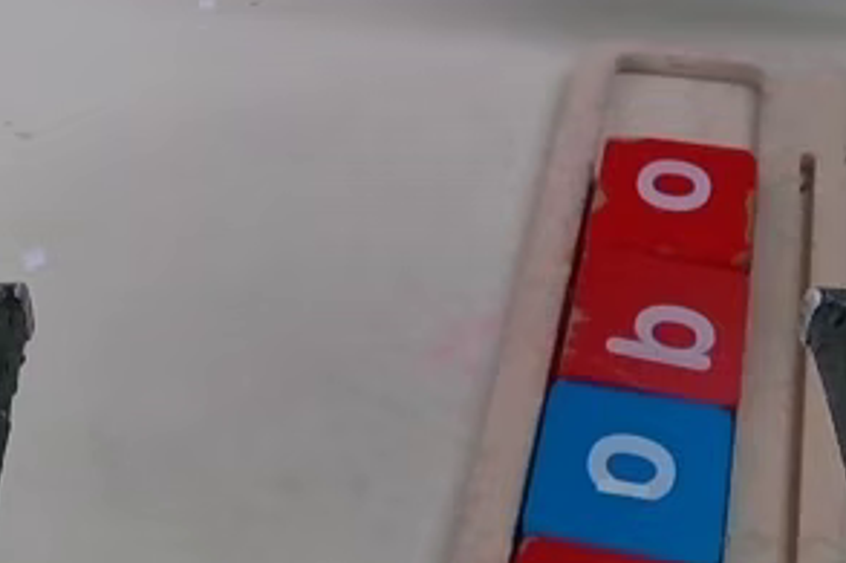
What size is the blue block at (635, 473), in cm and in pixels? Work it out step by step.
Physical size ~ 3.0 cm
Edges: (536, 456), (727, 490)
Size in the image = sqrt((727 - 536)**2 + (490 - 456)**2) = 194 px
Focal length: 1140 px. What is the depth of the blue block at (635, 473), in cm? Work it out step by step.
Depth = focal length * physical size / size in the image = 1140 * 3.0 / 194 = 17.6 cm
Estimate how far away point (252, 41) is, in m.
0.26
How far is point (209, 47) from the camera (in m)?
0.27
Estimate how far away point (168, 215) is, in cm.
23.1
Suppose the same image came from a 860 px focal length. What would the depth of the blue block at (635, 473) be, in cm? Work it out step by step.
Depth = focal length * physical size / size in the image = 860 * 3.0 / 194 = 13.3 cm
